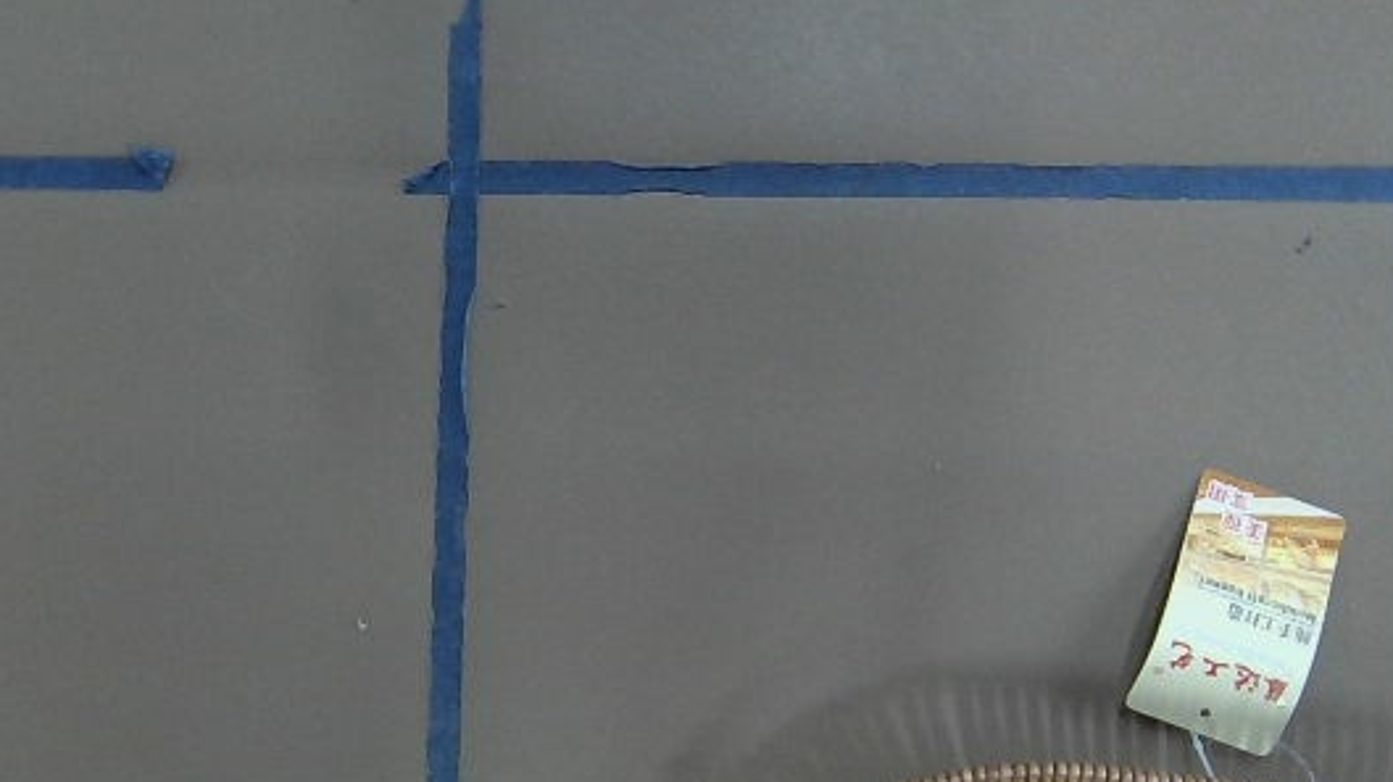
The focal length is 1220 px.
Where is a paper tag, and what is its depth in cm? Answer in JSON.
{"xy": [1228, 664], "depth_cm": 33.8}
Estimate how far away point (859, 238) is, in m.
0.354
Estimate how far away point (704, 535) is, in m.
0.357
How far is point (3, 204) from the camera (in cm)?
36.9
